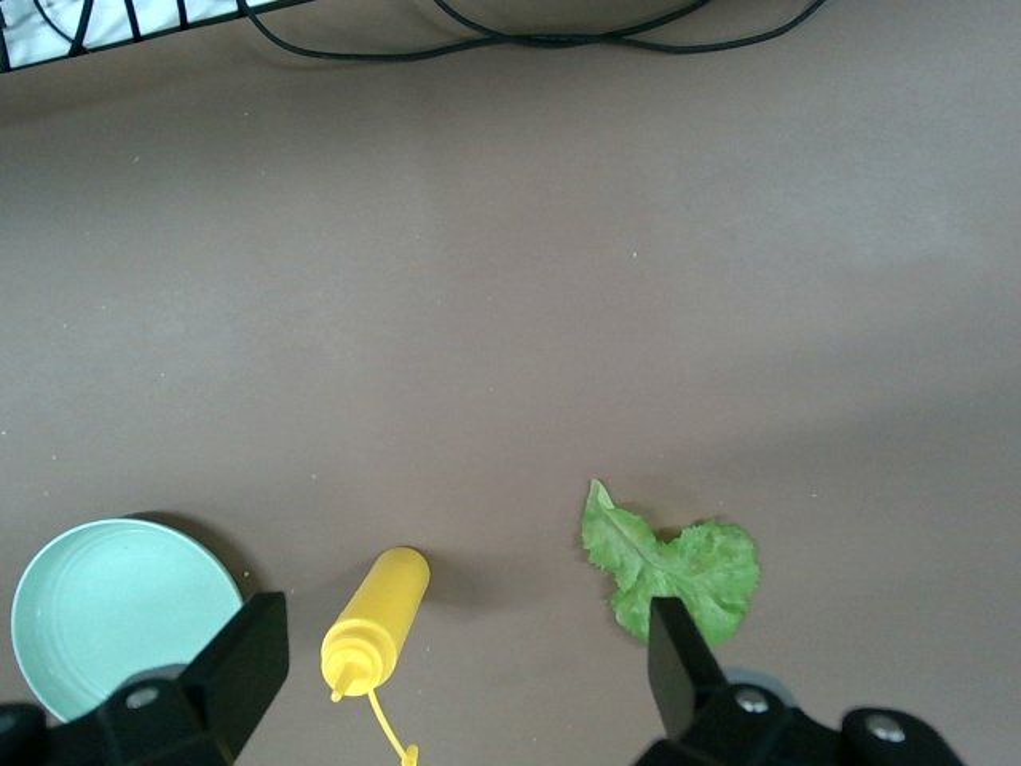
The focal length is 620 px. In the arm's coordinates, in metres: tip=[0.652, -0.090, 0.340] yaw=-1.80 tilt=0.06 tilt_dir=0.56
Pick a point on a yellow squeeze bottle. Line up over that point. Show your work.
Yellow squeeze bottle: at (362, 645)
Spot straight below the gripper: (515, 428)
Gap right in the picture ≈ -0.091 m
Gap up in the picture ≈ -0.114 m
Picture right, in the arm's axes = (cos(yaw), sin(yaw)) = (cos(-1.80), sin(-1.80)) = (-0.227, -0.974)
Picture up, in the arm's axes = (-sin(yaw), cos(yaw)) = (0.974, -0.227)
Move = gap right × picture right + gap up × picture up = -0.091 × (-0.227, -0.974) + (-0.114) × (0.974, -0.227) = (-0.090, 0.115) m
New position = tip + move = (0.652, -0.090) + (-0.090, 0.115) = (0.562, 0.025) m
Distance to move = √((-0.090)² + 0.115²) = 0.146 m
Lined up before moving (within 0.02 m)? 0.146 ≥ 0.02, so no
